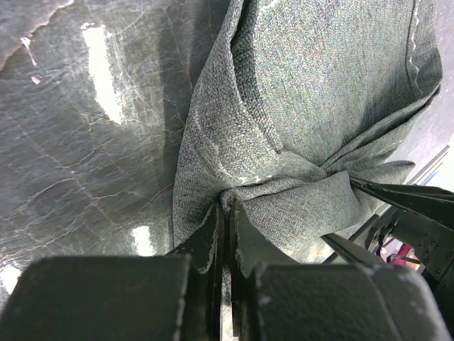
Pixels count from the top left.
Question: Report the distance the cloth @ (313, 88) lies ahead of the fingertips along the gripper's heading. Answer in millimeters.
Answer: Looking down the gripper's axis, the fingertips are behind the cloth by 62 millimeters.

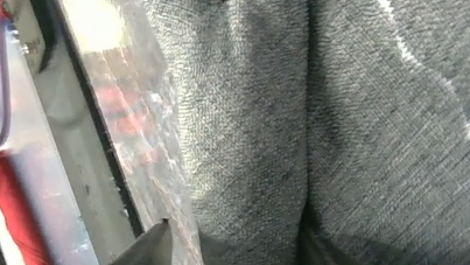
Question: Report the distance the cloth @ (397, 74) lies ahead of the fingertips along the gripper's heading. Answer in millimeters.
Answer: Looking down the gripper's axis, the fingertips are behind the cloth @ (397, 74) by 6 millimeters.

